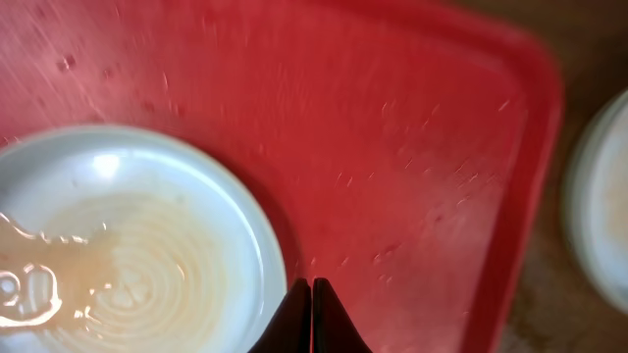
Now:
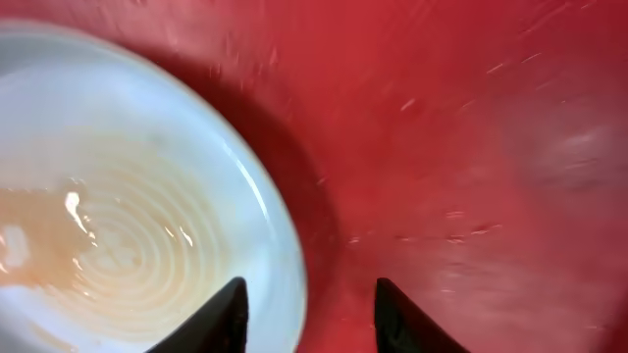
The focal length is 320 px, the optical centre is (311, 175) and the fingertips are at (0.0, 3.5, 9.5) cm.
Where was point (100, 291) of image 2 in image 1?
[109, 327]
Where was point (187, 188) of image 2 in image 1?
[196, 230]
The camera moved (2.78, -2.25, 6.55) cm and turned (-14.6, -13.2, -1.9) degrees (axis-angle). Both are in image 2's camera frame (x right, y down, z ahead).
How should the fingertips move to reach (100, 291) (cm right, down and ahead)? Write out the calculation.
Match in image 1: (109, 327)
Lens distortion: small
Corrected for the turn = (109, 327) rotated by (14.6, 13.2, 1.9) degrees = (208, 221)
Parallax in x = 208 - 100 = 108 px
Pixels from centre = 208 - 311 = -103 px
Depth = (focal length * move right - pixels from centre * move ahead) / parallax = (320 * 2.78 - (-103) * 6.55) / 108 = (889.6 - (-674.65)) / 108 = 1564.25 / 108 = 14.5 cm
Right of the camera = (x - centre x) * depth / focal length = (100 - 311) * 14.5 / 320 = -9.6 cm
Down from the camera = (y - centre y) * depth / focal length = (291 - 175) * 14.5 / 320 = 5.3 cm
Offset = (right, down, depth) - fingertips = (-9.6, 5.3, 14.5) - (0.0, 3.5, 9.5) = (-9.6, 1.8, 5.0) cm
If I closed now, would that point be between the fingertips? no
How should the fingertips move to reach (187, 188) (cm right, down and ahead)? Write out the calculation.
Match in image 1: (196, 230)
Lens distortion: small
Corrected for the turn = (196, 230) rotated by (14.6, 13.2, 1.9) degrees = (275, 144)
Parallax in x = 275 - 187 = 88 px
Pixels from centre = 275 - 311 = -36 px
Depth = (focal length * move right - pixels from centre * move ahead) / parallax = (320 * 2.78 - (-36) * 6.55) / 88 = (889.6 - (-235.8)) / 88 = 1125.4 / 88 = 12.8 cm
Right of the camera = (x - centre x) * depth / focal length = (187 - 311) * 12.8 / 320 = -5.0 cm
Down from the camera = (y - centre y) * depth / focal length = (188 - 175) * 12.8 / 320 = 0.5 cm
Offset = (right, down, depth) - fingertips = (-5.0, 0.5, 12.8) - (0.0, 3.5, 9.5) = (-5.0, -3.0, 3.3) cm
If I closed now, would that point be between the fingertips? no
